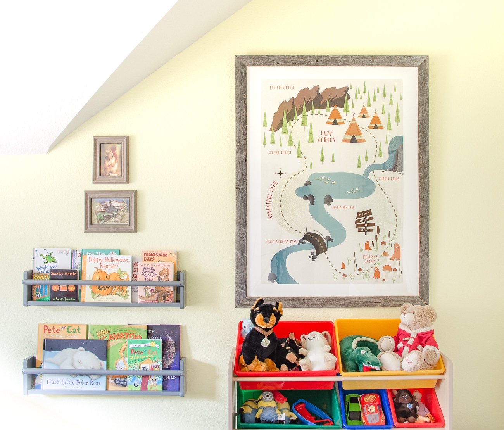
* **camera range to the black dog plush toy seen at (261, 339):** 5 feet.
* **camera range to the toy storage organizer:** 5 feet.
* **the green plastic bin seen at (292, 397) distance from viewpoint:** 6 feet.
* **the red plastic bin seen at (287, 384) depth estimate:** 5 feet.
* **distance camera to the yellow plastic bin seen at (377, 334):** 6 feet.
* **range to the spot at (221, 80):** 6 feet.
